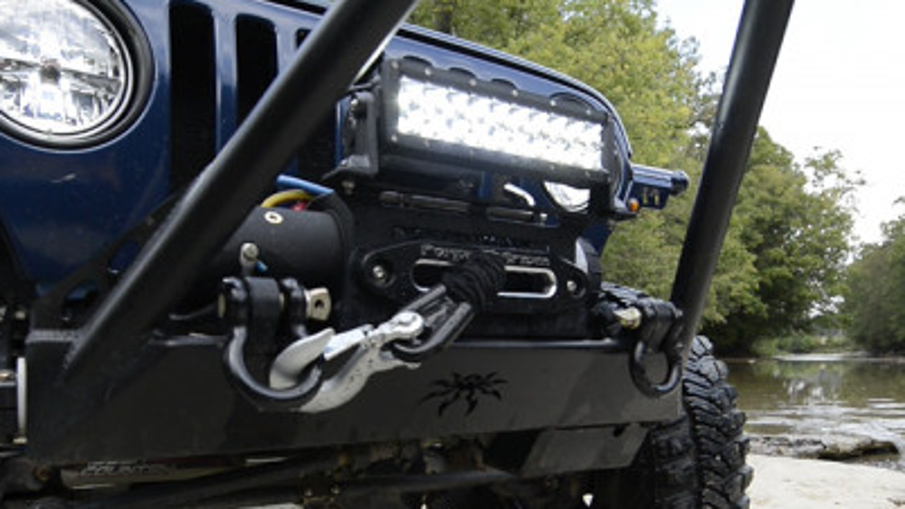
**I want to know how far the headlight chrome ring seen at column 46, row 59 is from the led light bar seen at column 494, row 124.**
Best guess: 0.471 metres.

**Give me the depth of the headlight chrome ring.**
0.921 metres from the camera.

